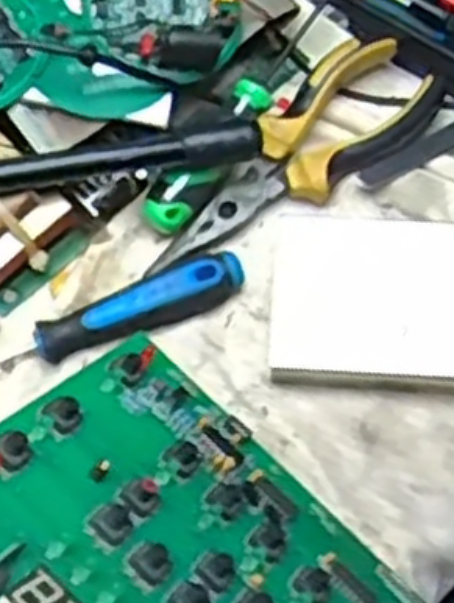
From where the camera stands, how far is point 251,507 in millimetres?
407

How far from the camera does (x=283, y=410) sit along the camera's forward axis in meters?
0.453

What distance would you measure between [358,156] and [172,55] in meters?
0.095

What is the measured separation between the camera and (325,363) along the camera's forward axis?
0.445m

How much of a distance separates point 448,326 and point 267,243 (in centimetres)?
8.6

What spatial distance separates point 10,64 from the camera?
0.455 meters

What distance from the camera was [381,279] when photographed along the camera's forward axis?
454 mm

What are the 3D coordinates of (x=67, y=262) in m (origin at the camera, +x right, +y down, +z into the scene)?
(-0.072, -0.018, 0.487)

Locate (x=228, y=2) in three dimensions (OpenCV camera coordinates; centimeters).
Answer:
(0.1, -13.4, 47.5)

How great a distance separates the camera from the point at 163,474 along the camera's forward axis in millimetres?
394

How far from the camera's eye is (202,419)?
426mm

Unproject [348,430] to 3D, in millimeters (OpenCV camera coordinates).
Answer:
(50, 53, 451)

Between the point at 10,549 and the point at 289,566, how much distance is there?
11.0 centimetres

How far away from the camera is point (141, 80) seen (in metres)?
0.463

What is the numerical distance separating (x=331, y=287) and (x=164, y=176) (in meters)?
0.089

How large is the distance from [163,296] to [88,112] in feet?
0.284

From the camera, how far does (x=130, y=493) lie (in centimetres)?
37.3

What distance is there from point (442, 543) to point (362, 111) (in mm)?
199
